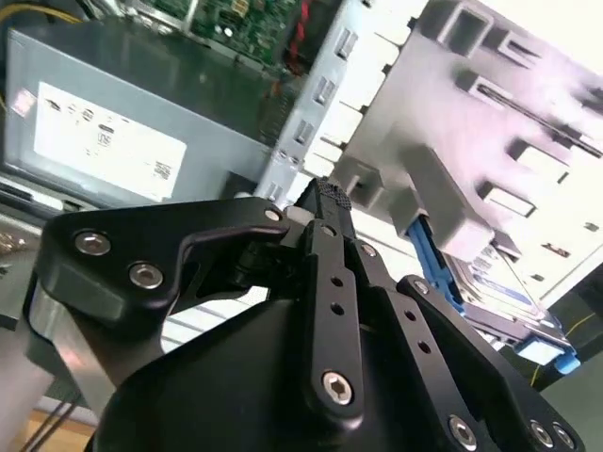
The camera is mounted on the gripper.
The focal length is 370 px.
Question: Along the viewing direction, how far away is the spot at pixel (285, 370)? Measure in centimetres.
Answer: 7.4 cm.

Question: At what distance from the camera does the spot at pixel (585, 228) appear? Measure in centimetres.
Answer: 40.4 cm.

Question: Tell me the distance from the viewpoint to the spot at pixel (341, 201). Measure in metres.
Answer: 0.158 m.

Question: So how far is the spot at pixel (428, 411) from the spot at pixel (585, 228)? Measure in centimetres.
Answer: 44.2 cm.

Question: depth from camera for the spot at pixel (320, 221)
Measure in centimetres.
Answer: 12.6 cm.

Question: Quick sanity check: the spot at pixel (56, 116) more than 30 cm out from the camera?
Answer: No.

